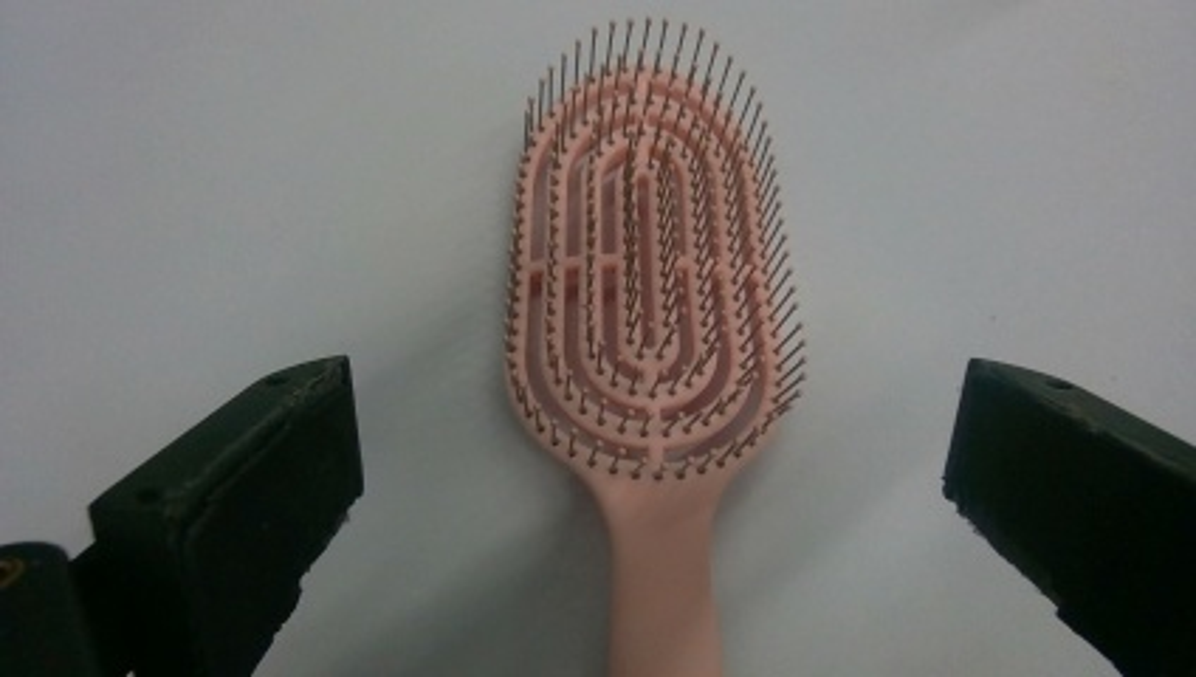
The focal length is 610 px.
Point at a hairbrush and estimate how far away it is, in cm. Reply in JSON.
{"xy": [658, 345], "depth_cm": 15.1}
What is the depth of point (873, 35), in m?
0.215
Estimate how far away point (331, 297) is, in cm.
17.2
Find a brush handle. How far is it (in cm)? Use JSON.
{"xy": [667, 644], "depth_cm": 12.6}
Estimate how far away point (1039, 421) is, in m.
0.076
